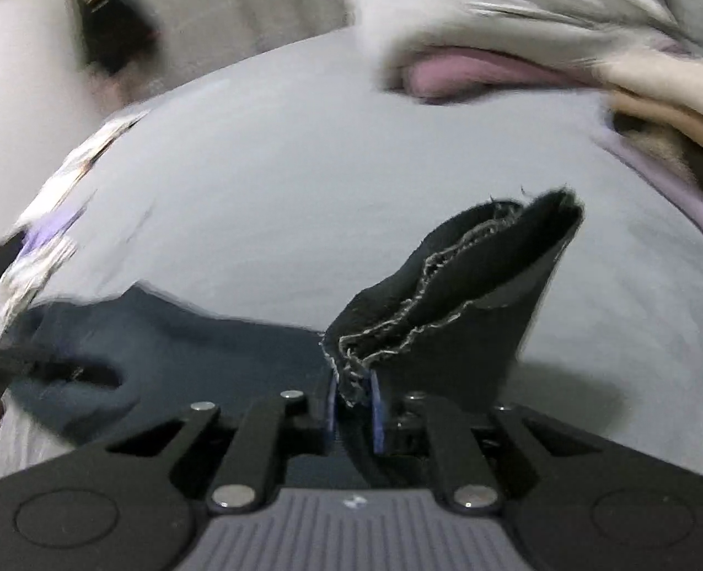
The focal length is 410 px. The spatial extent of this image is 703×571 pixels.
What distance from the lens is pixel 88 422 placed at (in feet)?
1.135

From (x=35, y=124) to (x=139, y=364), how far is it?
2452 millimetres

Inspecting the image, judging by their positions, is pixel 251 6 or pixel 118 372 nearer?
pixel 118 372

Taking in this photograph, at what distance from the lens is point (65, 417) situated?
35.5 cm

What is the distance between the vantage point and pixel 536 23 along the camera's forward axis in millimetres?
505

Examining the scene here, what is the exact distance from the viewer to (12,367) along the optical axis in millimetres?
417

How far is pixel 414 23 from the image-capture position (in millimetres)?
577

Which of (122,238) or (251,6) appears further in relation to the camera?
(251,6)

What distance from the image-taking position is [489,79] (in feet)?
1.909

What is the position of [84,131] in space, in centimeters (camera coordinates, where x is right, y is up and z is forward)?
(-183.3, 104.4, 222.9)

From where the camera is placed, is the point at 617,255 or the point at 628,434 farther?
the point at 617,255

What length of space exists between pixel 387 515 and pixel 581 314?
11.75 inches

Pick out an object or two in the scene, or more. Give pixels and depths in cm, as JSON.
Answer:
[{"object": "dark garment", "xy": [444, 300], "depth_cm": 13.8}]

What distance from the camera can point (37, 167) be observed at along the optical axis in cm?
184.8

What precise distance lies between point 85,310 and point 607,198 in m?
0.654

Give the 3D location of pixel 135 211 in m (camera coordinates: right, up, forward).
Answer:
(-0.425, 0.144, 0.719)

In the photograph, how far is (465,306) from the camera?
0.136 metres

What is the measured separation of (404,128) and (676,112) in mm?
405
